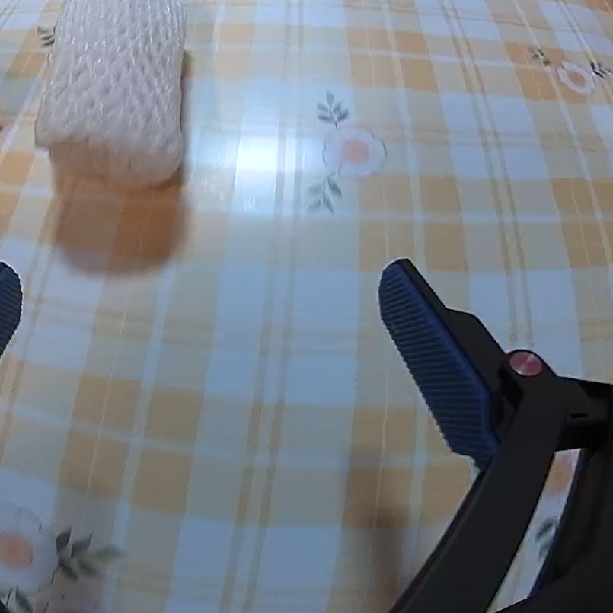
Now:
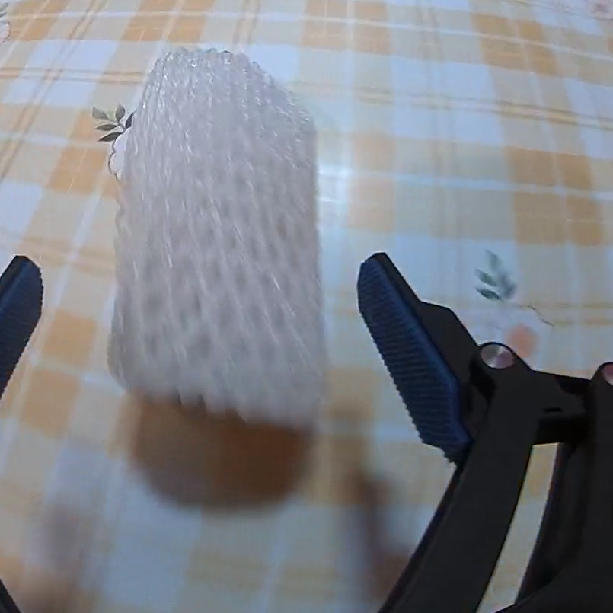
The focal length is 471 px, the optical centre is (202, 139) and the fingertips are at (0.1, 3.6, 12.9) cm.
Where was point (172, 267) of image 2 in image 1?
[74, 70]
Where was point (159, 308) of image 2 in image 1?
[64, 91]
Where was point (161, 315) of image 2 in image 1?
[65, 94]
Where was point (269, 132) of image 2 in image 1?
[147, 6]
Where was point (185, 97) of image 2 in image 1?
out of view
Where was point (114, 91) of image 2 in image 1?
[53, 15]
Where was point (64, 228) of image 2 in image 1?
[15, 100]
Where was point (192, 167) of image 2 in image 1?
[91, 18]
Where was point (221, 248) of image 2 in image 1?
[105, 55]
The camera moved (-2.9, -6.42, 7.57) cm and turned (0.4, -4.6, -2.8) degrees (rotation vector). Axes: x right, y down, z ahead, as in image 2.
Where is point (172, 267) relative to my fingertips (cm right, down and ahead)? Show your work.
In image 1: (74, 70)
Lens distortion: small
Corrected for the turn = (74, 70) rotated by (-0.4, 4.6, 2.8) degrees = (117, 69)
Shift in y = 69 - 267 = -198 px
Pixels from centre = 69 - 139 = -70 px
Depth = (focal length * move down - pixels from centre * move ahead) / shift = (471 * (-6.42) - (-70) * 7.57) / (-198) = (-3023.82 - (-529.9)) / (-198) = -2493.92 / (-198) = 12.6 cm
Right of the camera = (x - centre x) * depth / focal length = (172 - 202) * 12.6 / 471 = -0.8 cm
Down from the camera = (y - centre y) * depth / focal length = (267 - 139) * 12.6 / 471 = 3.4 cm
Offset = (right, down, depth) - fingertips = (-0.8, 3.4, 12.6) - (0.1, 3.6, 12.9) = (-0.9, -0.2, -0.3) cm
Between the fingers? yes
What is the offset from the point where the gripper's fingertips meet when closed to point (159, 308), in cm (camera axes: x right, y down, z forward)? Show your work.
In image 1: (64, 91)
Lens distortion: small
Corrected for the turn = (64, 91) rotated by (-0.4, 4.6, 2.8) degrees = (107, 90)
Shift in y = 90 - 308 = -218 px
Pixels from centre = 90 - 139 = -49 px
Depth = (focal length * move down - pixels from centre * move ahead) / shift = (471 * (-6.42) - (-49) * 7.57) / (-218) = (-3023.82 - (-370.93)) / (-218) = -2652.89 / (-218) = 12.2 cm
Right of the camera ~ -1.2 cm
Down from the camera ~ 4.6 cm
Offset = (right, down, depth) - fingertips = (-1.2, 4.6, 12.2) - (0.1, 3.6, 12.9) = (-1.3, 1.0, -0.7) cm
Between the fingers? yes
